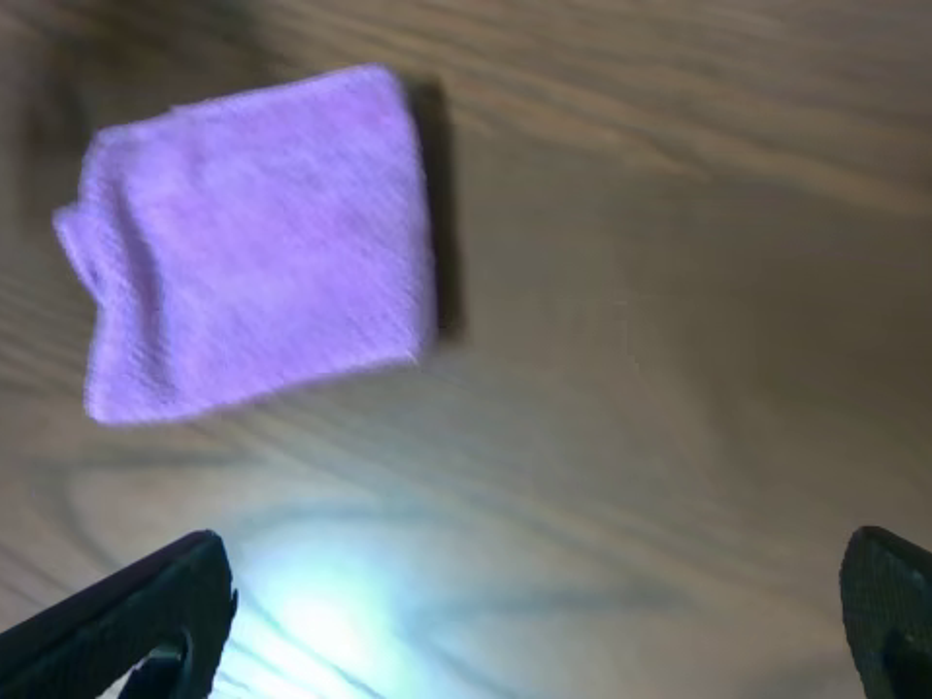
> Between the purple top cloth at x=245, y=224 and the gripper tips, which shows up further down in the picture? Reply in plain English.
The gripper tips are further down in the picture.
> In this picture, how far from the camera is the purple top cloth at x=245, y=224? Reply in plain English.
The depth is 0.270 m.
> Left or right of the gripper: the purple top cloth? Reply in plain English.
Should be left.
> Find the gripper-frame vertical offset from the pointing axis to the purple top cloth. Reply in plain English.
You need 0.007 m up.
